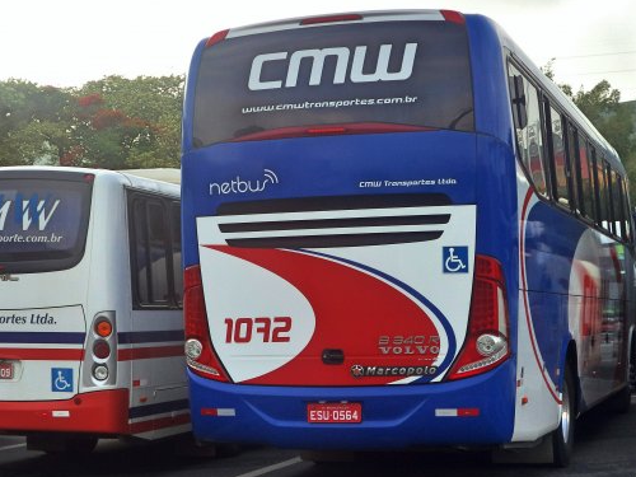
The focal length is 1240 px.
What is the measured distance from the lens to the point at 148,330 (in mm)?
10783

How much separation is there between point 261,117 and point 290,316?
1506mm

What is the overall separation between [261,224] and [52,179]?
7.54 feet

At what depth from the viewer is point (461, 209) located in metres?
8.67

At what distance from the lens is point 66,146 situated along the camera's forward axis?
2534 inches

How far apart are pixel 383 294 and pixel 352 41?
193 centimetres

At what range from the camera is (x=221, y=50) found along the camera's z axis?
963 centimetres

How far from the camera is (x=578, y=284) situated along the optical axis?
11.7 m

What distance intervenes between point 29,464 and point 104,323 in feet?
8.11

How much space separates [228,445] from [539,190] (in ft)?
13.8

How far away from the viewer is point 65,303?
10218 millimetres

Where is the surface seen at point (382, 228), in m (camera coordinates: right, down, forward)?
(0.46, -0.07, 8.81)

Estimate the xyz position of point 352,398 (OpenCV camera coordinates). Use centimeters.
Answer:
(25, 113, 872)

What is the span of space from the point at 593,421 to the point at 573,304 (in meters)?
4.77

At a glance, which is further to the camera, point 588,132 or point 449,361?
point 588,132

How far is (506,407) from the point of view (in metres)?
8.61

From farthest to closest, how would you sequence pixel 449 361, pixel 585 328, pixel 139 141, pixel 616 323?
pixel 139 141, pixel 616 323, pixel 585 328, pixel 449 361

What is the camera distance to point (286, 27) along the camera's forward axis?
949 cm

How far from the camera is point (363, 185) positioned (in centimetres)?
883

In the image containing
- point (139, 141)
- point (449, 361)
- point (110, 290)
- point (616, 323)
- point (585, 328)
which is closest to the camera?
point (449, 361)

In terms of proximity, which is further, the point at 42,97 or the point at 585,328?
the point at 42,97

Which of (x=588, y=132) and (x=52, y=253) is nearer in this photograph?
(x=52, y=253)

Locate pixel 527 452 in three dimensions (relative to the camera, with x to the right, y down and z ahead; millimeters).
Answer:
(1746, 1784, 10338)
